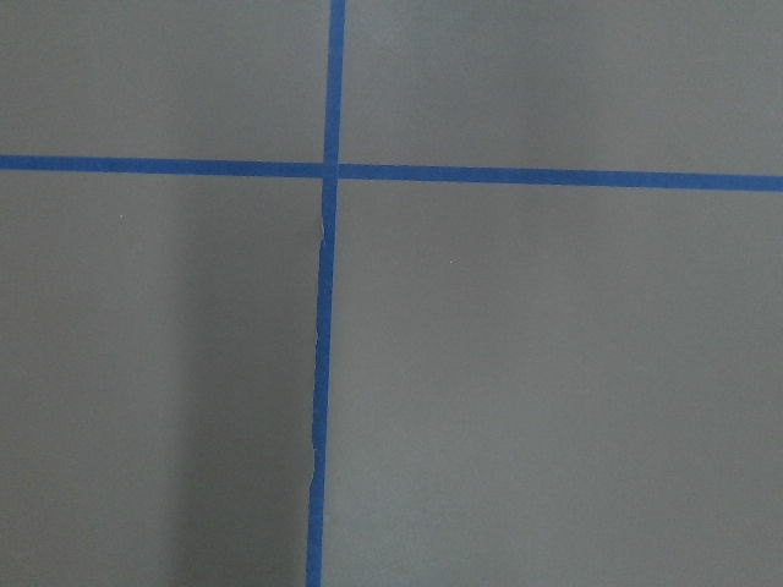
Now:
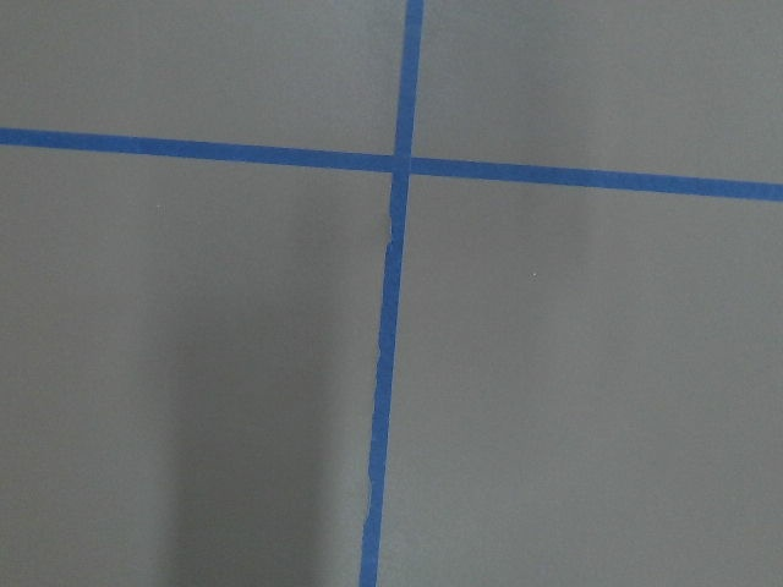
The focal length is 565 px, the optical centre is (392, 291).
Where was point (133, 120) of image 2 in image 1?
[96, 142]
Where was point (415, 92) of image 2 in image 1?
[339, 106]
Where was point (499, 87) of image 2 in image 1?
[413, 98]
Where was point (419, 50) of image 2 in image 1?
[341, 69]
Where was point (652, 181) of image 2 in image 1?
[551, 175]
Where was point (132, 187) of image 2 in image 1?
[97, 201]
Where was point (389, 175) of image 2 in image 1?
[319, 180]
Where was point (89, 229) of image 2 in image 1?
[62, 239]
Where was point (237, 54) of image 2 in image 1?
[183, 80]
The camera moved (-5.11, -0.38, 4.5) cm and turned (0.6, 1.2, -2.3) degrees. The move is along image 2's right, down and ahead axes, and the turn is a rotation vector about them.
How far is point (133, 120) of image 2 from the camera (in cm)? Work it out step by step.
Match in image 1: (96, 142)
Lens distortion: small
Without the rotation = (96, 142) rotated by (-0.6, -1.2, 2.3) degrees = (88, 135)
Disparity in x = 88 − 133 = -45 px
Pixels from centre = 88 − 392 = -304 px
Depth = (focal length × move right − pixels from centre × move ahead) ÷ disparity = (565 × (-5.11) − (-304) × 4.5) ÷ (-45) = (-2887.15 − (-1368)) ÷ (-45) = -1519.15 ÷ (-45) = 33.8 cm
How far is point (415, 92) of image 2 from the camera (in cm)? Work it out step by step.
Match in image 1: (339, 106)
Lens distortion: small
Without the rotation = (339, 106) rotated by (-0.6, -1.2, 2.3) degrees = (335, 110)
Disparity in x = 335 − 415 = -80 px
Pixels from centre = 335 − 392 = -57 px
Depth = (focal length × move right − pixels from centre × move ahead) ÷ disparity = (565 × (-5.11) − (-57) × 4.5) ÷ (-80) = (-2887.15 − (-256.5)) ÷ (-80) = -2630.65 ÷ (-80) = 32.9 cm
